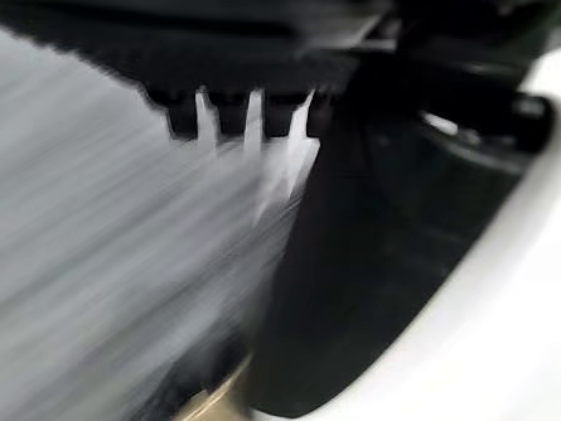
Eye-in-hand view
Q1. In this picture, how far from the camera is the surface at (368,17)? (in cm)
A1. 6 centimetres

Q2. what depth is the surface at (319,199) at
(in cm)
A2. 7 centimetres

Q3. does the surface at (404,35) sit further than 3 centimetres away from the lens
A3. yes

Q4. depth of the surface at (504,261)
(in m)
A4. 0.28 metres

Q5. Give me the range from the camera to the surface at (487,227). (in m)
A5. 0.05 metres

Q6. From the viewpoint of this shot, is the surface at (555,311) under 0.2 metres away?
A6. no

